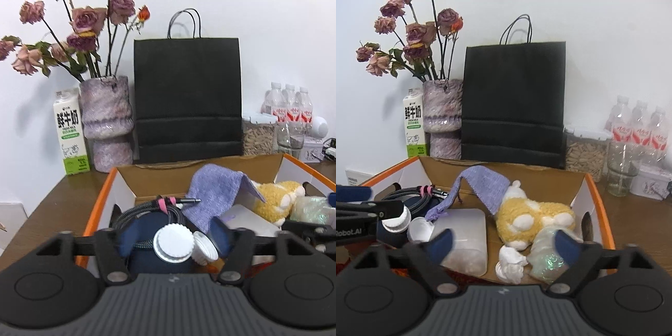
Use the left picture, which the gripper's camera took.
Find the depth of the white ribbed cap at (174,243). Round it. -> approx. 17 cm
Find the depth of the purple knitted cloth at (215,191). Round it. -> approx. 24 cm
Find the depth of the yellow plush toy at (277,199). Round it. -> approx. 23 cm
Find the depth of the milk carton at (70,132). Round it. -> approx. 46 cm
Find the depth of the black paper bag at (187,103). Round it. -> approx. 43 cm
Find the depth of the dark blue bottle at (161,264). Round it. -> approx. 17 cm
